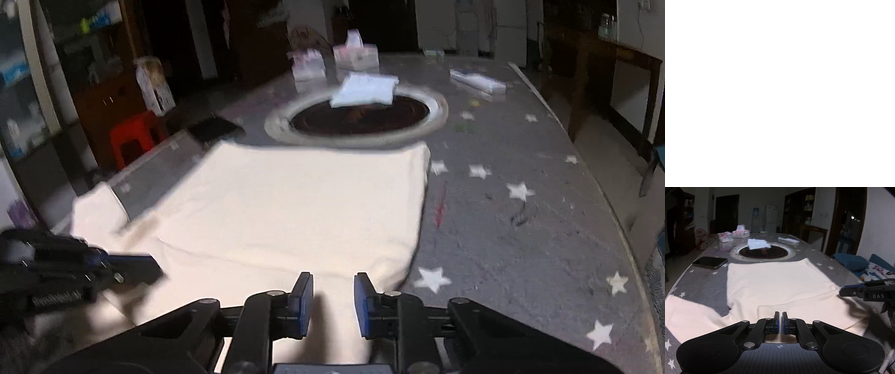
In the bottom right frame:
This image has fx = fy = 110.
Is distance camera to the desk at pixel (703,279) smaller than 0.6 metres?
Yes.
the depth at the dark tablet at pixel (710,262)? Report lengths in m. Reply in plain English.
The dark tablet at pixel (710,262) sits about 0.328 metres away.
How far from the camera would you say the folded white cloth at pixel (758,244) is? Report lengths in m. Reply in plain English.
It's 0.568 metres away.
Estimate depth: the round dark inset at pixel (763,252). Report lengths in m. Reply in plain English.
0.475 metres from the camera.
